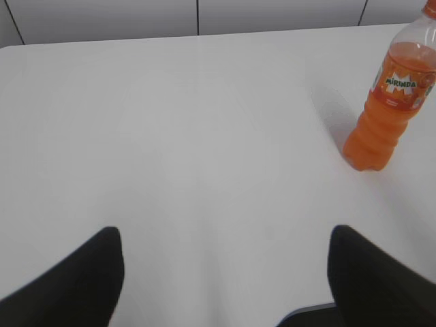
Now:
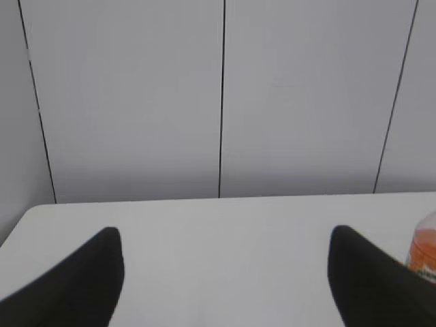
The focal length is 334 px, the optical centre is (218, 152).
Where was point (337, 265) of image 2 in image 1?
on the gripper
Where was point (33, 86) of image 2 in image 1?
out of view
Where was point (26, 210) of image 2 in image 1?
out of view
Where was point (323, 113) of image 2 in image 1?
out of view
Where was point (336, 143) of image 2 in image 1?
out of view
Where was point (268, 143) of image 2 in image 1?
out of view
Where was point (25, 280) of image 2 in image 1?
[11, 118]
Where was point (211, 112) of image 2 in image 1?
out of view
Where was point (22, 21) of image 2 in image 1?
out of view
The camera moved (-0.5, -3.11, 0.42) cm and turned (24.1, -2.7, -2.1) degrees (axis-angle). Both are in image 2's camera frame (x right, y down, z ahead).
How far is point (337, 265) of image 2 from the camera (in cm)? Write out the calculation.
In image 1: it moves with the camera, so can't triangulate
Estimated depth ≈ 11.1 cm
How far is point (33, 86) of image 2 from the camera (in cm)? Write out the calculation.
In image 1: out of view, so can't triangulate
Estimated depth ≈ 57.0 cm
